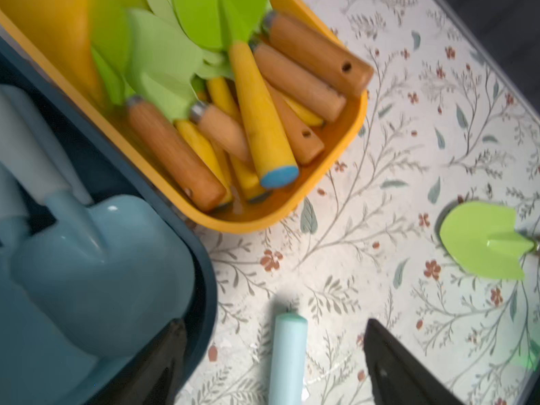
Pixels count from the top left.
[request] Does the TCP fall short of the shovel @ x=481, y=240 after 7cm along its heading? Reply YES or NO.
[reply] YES
[request] How far left/right must the TCP travel to sit in line with the shovel @ x=481, y=240?
[reply] 21.8cm right
